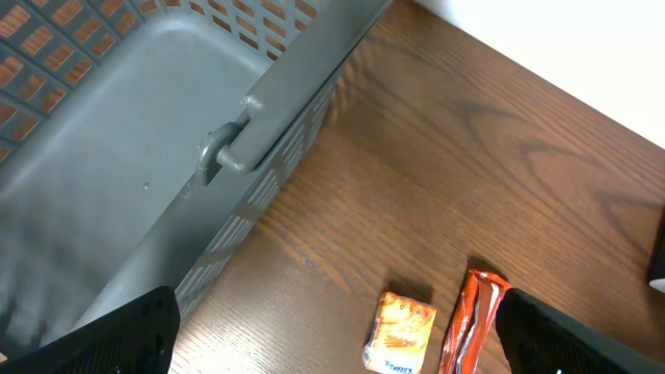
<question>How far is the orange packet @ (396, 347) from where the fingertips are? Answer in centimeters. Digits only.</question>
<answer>26.3</answer>
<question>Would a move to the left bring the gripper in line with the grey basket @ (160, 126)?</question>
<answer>yes</answer>
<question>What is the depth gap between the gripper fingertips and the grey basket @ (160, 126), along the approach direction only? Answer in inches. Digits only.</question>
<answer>10.1</answer>
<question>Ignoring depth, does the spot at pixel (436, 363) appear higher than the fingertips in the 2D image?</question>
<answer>no</answer>
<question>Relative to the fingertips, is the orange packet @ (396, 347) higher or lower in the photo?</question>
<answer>lower</answer>
